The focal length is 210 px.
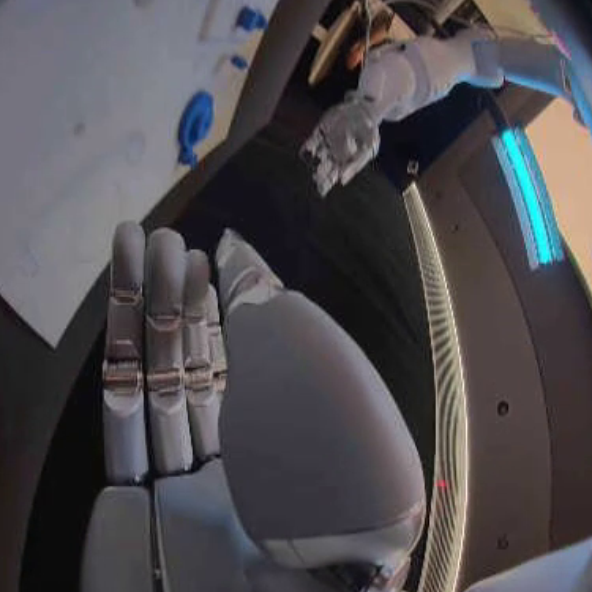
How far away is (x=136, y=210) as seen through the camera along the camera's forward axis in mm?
189

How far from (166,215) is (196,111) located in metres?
0.14

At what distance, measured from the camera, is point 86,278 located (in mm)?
142

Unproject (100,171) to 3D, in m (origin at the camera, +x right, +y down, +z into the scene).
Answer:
(-0.143, -0.083, 0.109)

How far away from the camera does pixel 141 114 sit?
123mm

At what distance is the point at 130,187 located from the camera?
0.16 metres

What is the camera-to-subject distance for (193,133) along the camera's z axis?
21.1cm

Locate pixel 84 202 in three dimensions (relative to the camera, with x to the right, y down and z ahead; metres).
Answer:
(-0.156, -0.064, 0.105)

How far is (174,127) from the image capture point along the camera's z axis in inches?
7.07

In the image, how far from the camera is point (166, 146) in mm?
184

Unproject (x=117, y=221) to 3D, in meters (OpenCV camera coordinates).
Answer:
(-0.176, -0.067, 0.162)

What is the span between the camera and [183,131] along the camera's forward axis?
0.646ft

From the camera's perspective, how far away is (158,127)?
15.4 centimetres
